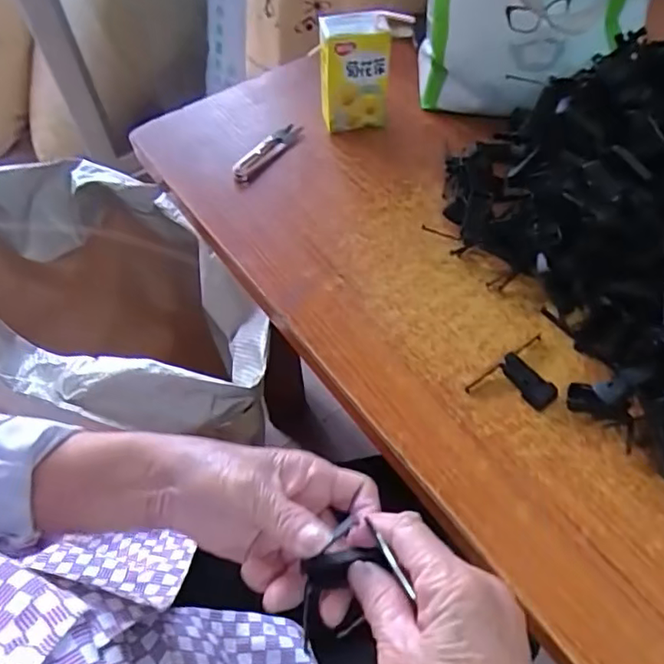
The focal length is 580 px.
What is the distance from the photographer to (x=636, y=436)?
425 mm

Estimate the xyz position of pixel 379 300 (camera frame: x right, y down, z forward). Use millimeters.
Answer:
(43, -28, 515)

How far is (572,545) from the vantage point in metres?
0.40

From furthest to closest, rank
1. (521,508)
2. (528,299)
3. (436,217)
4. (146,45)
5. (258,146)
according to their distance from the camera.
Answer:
(146,45) > (258,146) > (436,217) > (528,299) > (521,508)

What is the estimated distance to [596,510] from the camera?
40.7cm

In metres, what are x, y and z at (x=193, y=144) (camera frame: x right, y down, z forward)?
(-0.149, -0.202, 0.623)

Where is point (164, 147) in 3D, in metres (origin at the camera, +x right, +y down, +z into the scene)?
(-0.180, -0.198, 0.621)

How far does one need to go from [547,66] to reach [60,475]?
0.55 m

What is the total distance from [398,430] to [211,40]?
1.10 m

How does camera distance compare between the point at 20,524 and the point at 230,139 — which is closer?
the point at 20,524

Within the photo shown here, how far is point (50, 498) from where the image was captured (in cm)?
35.8

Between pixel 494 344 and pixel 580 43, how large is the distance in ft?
0.98

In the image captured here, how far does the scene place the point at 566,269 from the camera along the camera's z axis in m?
0.48

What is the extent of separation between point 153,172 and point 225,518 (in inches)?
16.56

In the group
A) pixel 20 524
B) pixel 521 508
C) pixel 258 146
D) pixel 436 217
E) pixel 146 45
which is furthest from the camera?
pixel 146 45

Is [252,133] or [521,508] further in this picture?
[252,133]

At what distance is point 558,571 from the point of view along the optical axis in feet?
1.27

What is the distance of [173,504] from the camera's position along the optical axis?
13.59 inches

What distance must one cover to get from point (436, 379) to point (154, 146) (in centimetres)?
39.5

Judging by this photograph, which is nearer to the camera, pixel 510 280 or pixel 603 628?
pixel 603 628

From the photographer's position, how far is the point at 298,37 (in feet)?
2.86

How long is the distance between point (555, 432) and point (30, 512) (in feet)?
1.20

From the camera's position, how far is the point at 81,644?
0.930 ft
